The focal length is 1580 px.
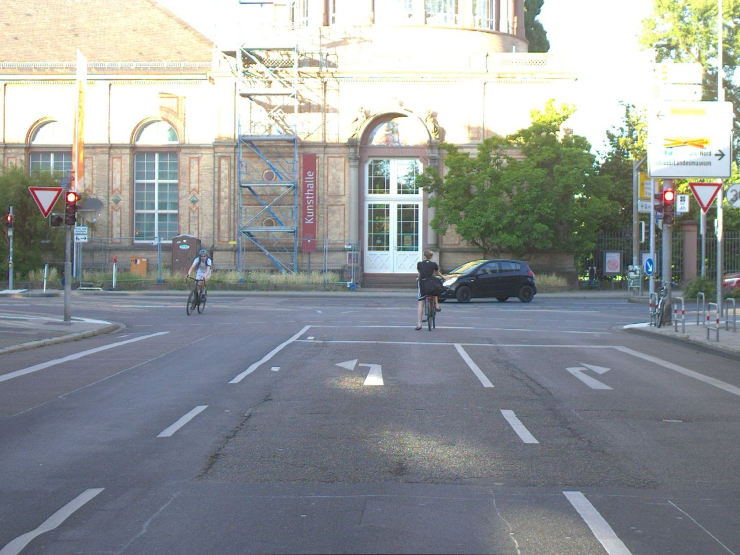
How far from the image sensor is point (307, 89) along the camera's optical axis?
69.7 metres

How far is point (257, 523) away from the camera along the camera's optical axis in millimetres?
9167

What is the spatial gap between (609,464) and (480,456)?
1.03 metres

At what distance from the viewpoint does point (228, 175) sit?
7283 cm

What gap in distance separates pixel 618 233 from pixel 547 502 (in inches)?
2604

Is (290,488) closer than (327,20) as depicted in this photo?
Yes

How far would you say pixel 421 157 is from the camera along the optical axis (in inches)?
2838

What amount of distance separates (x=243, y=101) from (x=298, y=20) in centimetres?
466

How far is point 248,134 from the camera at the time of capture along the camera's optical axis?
72017 millimetres

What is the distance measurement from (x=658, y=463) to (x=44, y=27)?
69054mm

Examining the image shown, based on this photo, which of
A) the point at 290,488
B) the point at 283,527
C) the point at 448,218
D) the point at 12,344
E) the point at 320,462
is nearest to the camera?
the point at 283,527

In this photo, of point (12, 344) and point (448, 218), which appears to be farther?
point (448, 218)

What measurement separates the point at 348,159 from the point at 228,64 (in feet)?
22.6

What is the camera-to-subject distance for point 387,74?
71.6 metres

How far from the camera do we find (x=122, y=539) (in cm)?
866

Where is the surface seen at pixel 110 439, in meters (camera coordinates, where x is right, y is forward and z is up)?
(-2.23, 13.61, -1.38)

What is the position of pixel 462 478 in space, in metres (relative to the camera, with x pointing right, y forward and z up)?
(0.65, 11.19, -1.41)

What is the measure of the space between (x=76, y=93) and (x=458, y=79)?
1771 cm

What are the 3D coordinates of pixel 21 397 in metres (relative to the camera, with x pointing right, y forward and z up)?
(-3.94, 17.95, -1.36)

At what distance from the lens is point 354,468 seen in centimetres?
1158

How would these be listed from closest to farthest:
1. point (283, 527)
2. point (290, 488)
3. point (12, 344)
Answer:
point (283, 527) → point (290, 488) → point (12, 344)

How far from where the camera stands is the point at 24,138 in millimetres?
73631

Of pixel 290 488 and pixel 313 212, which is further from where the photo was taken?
pixel 313 212
